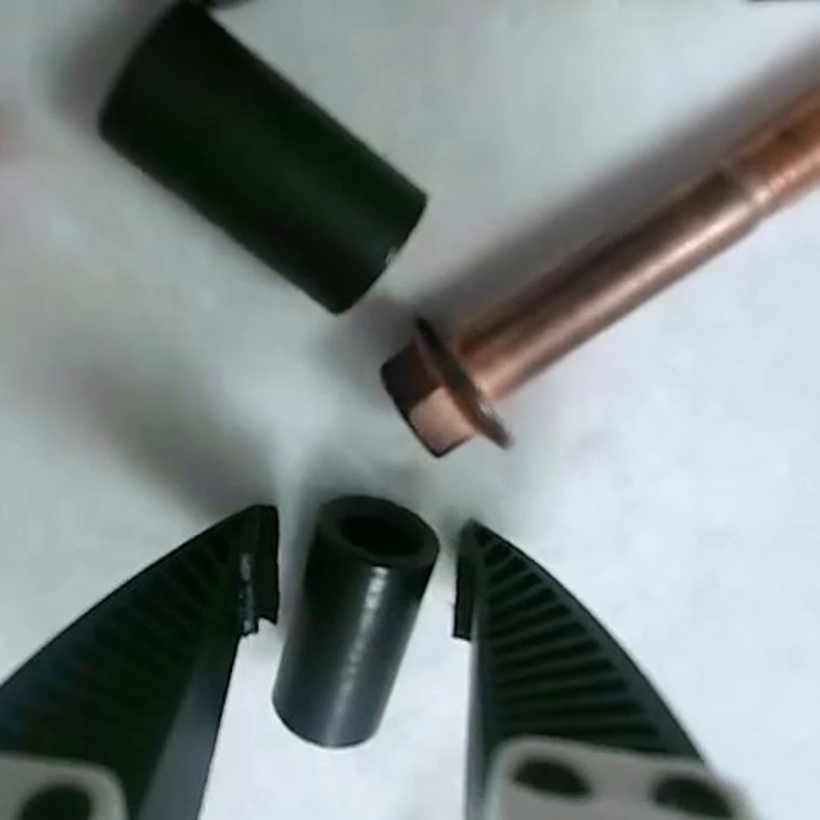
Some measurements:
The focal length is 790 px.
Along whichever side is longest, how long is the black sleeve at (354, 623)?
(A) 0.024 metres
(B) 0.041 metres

B

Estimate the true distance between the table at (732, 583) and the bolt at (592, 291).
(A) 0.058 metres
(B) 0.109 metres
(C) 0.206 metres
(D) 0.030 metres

A

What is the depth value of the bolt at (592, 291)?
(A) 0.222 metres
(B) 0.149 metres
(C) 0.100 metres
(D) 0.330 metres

C

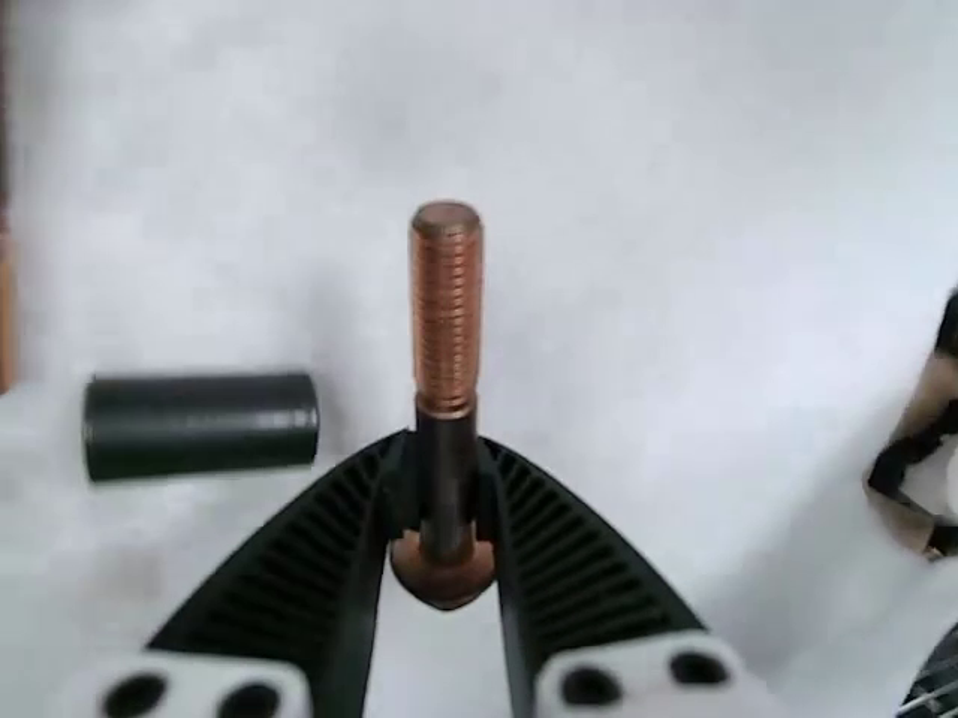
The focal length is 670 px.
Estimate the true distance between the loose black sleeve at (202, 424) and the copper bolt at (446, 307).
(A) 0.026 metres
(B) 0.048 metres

B

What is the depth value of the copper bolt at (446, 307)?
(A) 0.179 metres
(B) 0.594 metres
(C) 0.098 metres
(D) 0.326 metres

C

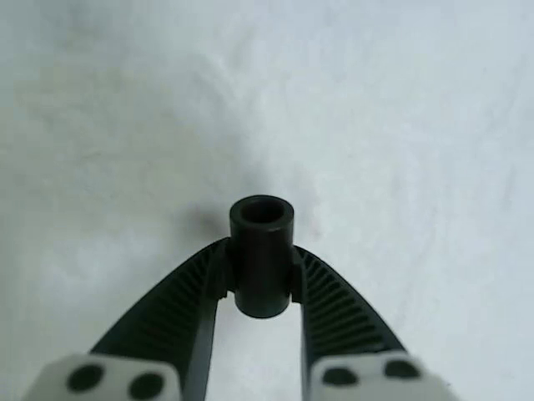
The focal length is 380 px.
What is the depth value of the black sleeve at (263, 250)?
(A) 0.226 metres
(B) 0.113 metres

B

